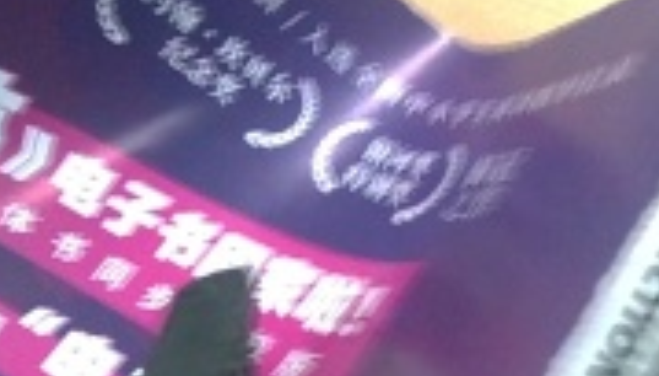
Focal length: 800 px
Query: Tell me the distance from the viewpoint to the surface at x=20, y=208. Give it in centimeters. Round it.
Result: Roughly 14 cm from the viewpoint.
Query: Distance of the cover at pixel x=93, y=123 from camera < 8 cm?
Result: nope
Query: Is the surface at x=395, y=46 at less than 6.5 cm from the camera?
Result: nope
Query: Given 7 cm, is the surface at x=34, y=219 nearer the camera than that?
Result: nope
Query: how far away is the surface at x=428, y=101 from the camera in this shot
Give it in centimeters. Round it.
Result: I'd say 14 cm.
